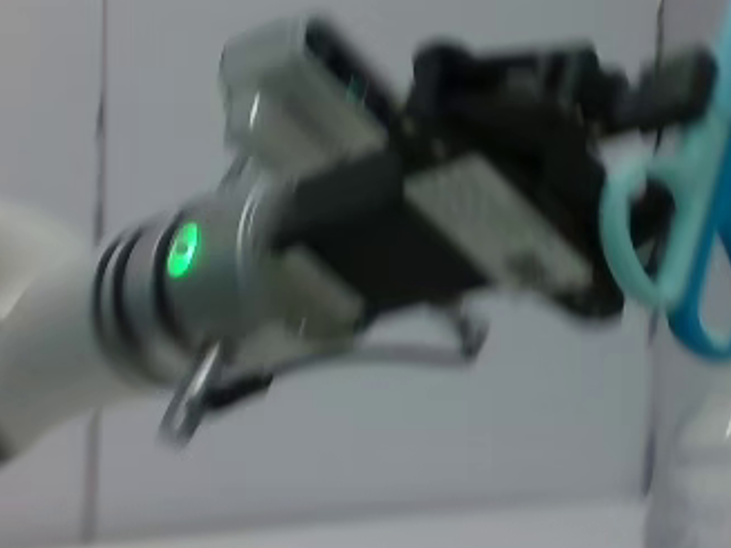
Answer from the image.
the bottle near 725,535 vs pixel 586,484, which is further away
pixel 586,484

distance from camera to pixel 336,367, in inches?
37.6 in

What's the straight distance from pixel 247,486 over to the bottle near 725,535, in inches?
19.4 in

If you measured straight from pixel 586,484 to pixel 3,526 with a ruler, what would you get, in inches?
16.2 in

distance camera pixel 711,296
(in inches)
37.3 in

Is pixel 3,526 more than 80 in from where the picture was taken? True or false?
false

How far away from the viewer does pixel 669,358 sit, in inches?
39.6 in

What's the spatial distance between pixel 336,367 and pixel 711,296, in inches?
10.6 in

